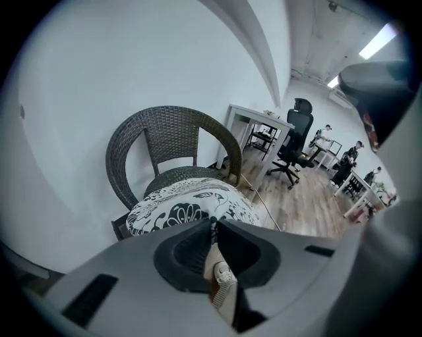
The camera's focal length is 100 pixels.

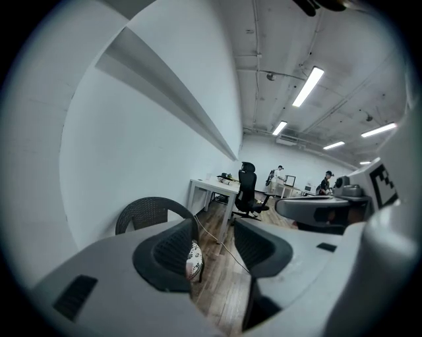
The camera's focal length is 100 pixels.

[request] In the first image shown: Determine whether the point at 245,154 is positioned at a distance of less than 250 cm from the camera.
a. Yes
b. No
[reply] a
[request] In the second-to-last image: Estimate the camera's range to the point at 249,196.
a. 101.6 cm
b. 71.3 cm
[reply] a
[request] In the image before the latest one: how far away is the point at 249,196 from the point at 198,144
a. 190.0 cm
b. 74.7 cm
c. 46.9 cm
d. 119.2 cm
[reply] b
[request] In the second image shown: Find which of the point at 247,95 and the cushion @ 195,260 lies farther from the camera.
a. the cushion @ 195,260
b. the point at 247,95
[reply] b
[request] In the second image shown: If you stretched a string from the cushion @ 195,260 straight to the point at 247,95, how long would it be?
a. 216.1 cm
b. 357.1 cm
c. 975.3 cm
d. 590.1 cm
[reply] b
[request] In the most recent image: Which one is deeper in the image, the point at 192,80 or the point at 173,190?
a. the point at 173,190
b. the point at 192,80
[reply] a
